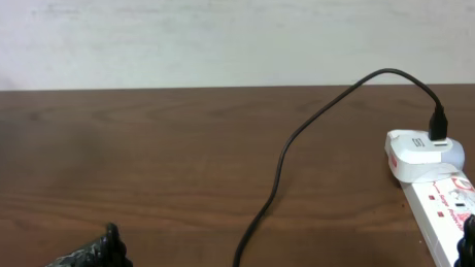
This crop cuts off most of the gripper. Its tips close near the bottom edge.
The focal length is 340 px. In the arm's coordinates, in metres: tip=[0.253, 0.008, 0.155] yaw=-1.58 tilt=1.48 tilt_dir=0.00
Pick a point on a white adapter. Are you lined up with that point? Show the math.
White adapter: pixel (426, 161)
Spot straight below the gripper: below the picture
Gap right in the picture ≈ 0.128 m
Gap up in the picture ≈ 0.205 m
Picture right, in the arm's axes = (cos(yaw), sin(yaw)) = (cos(-1.58), sin(-1.58)) = (-0.009, -1.000)
Picture up, in the arm's axes = (-sin(yaw), cos(yaw)) = (1.000, -0.009)
Move = gap right × picture right + gap up × picture up = 0.128 × (-0.009, -1.000) + 0.205 × (1.000, -0.009) = (0.204, -0.130) m
New position = tip + move = (0.253, 0.008) + (0.204, -0.130) = (0.457, -0.122) m
Distance to move = √(0.204² + (-0.130)²) = 0.242 m
Lined up (within 0.02 m)? 0.242 ≥ 0.02, so no
